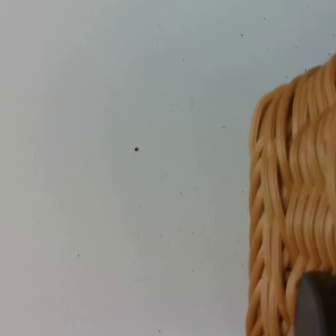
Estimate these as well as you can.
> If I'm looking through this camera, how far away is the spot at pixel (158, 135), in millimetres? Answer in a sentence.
From where the picture was taken, the spot at pixel (158, 135) is about 292 millimetres away.
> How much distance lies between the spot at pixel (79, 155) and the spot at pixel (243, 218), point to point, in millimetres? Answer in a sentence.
The segment joining the spot at pixel (79, 155) and the spot at pixel (243, 218) has a length of 115 millimetres.
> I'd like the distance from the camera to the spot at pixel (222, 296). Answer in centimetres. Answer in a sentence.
Relative to the camera, the spot at pixel (222, 296) sits at a depth of 29.7 centimetres.
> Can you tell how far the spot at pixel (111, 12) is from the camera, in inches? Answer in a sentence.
In camera coordinates, the spot at pixel (111, 12) has a depth of 11.4 inches.
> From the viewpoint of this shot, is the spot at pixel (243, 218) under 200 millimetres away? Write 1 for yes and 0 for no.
0
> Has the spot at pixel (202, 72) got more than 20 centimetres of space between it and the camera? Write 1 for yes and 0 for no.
1
